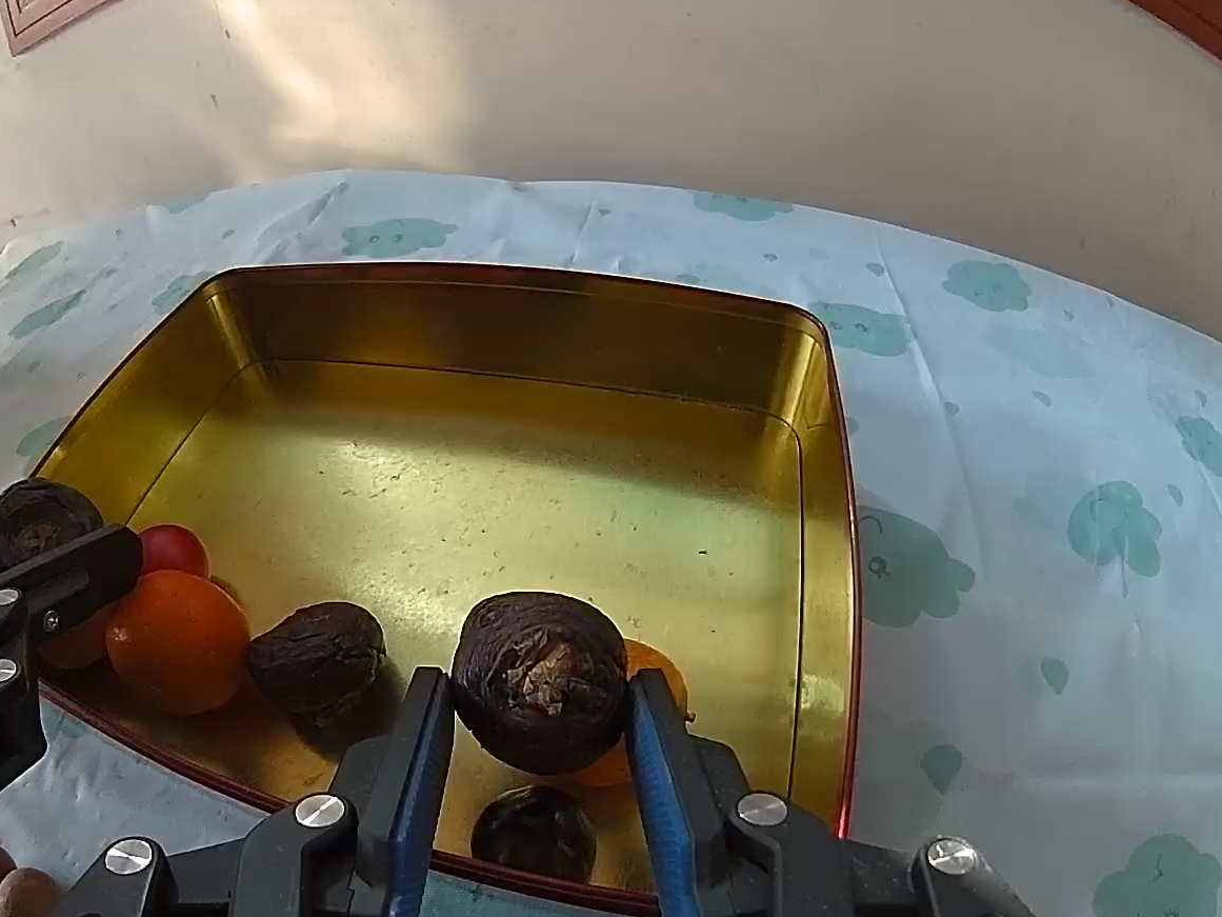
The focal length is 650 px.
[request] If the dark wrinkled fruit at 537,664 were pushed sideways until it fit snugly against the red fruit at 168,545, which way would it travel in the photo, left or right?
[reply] Left.
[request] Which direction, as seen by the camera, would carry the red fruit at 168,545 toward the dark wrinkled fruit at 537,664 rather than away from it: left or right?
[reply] Right.
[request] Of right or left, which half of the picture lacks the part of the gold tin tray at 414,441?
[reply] Right.
